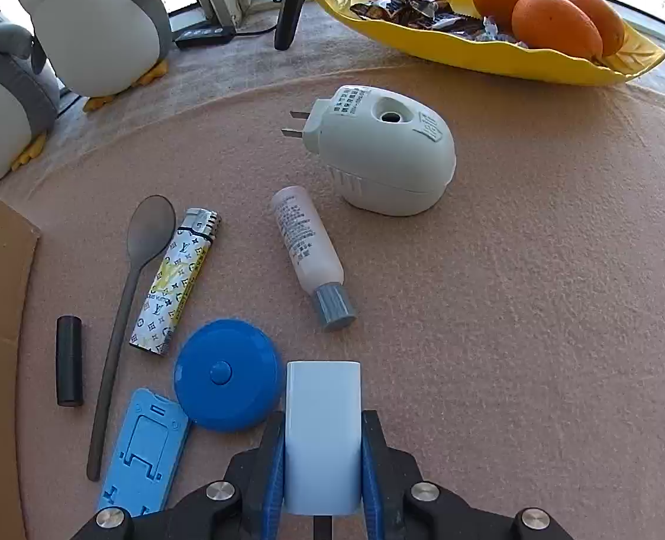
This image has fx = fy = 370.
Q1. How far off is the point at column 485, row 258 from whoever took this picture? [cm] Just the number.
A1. 16.5

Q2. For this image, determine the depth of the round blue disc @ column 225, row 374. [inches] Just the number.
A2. 5.6

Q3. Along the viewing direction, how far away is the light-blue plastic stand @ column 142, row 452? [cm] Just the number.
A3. 14.0

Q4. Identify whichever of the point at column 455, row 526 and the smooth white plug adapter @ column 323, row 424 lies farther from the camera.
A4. smooth white plug adapter @ column 323, row 424

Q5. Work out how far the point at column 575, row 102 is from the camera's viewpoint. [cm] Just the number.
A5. 21.2

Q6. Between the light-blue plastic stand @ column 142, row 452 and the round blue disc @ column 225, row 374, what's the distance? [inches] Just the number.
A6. 2.4

